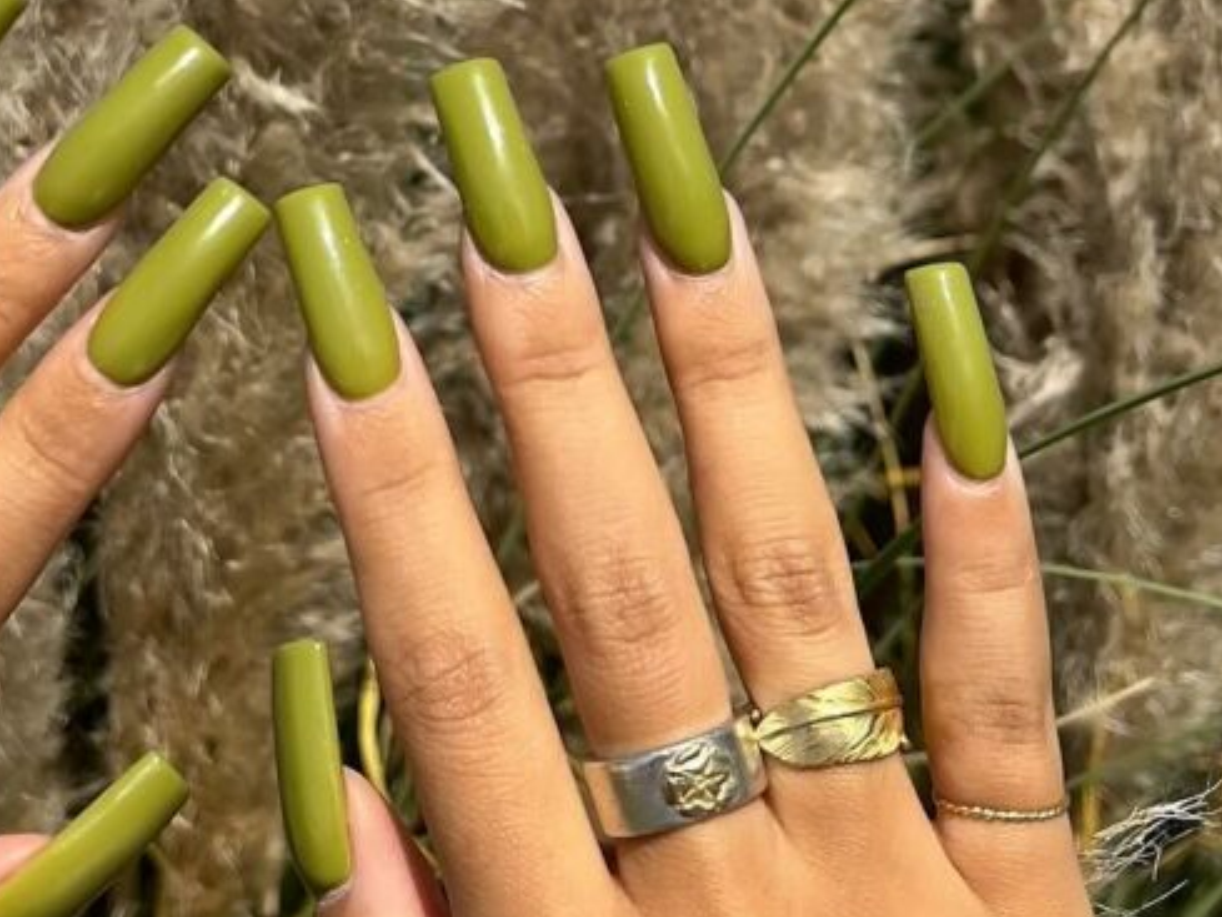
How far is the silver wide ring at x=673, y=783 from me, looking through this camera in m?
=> 0.333 meters.
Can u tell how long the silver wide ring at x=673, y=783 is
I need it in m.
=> 0.020 meters.
